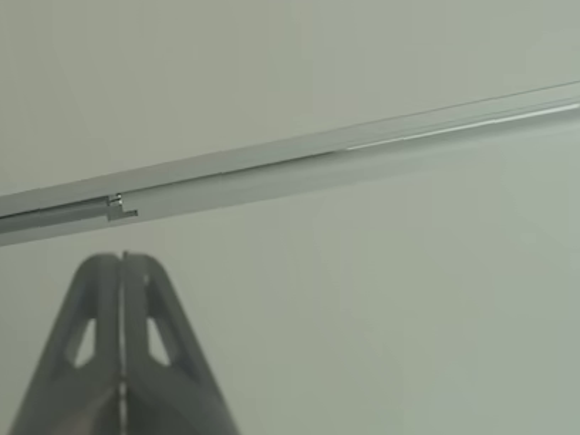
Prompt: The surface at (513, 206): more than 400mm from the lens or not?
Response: yep

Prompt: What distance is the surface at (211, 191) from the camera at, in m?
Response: 0.793m

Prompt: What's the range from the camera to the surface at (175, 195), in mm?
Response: 786mm

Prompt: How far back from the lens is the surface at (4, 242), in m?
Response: 0.763m

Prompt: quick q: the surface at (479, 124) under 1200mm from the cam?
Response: yep

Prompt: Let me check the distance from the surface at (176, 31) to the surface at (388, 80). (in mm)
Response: 232mm

